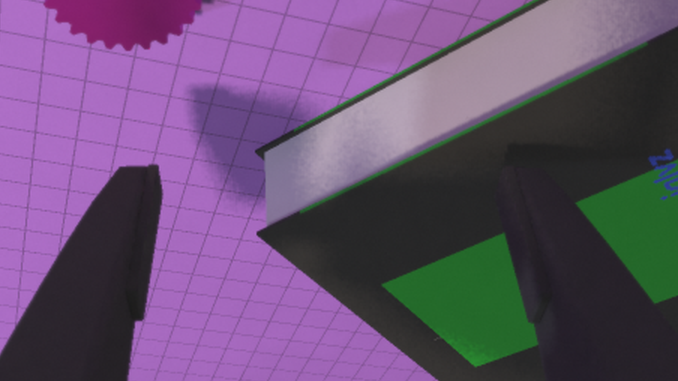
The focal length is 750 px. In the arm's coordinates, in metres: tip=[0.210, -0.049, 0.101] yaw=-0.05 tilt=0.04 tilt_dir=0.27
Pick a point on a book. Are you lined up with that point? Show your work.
Book: pixel (657, 128)
Where the gripper would land: (317, 72)
Offset right in the image ≈ 0.069 m
Offset up in the image ≈ 0.006 m, after correcting for the viewing angle (in raw pixels, the point is below the landing spot)
Image right, in the arm's axes = (cos(yaw), sin(yaw)) = (cos(-0.05), sin(-0.05)) = (0.999, -0.050)
Image up, in the arm's axes = (-sin(yaw), cos(yaw)) = (0.050, 0.999)
Move = offset right × image right + offset up × image up = 0.069 × (0.999, -0.050) + 0.006 × (0.050, 0.999) = (0.069, 0.003) m
Target = tip + move = (0.210, -0.049) + (0.069, 0.003) = (0.279, -0.046) m
Length of the move = √(0.069² + 0.003²) = 0.069 m
Lined up (within 0.02 m)? 0.069 ≥ 0.02, so no
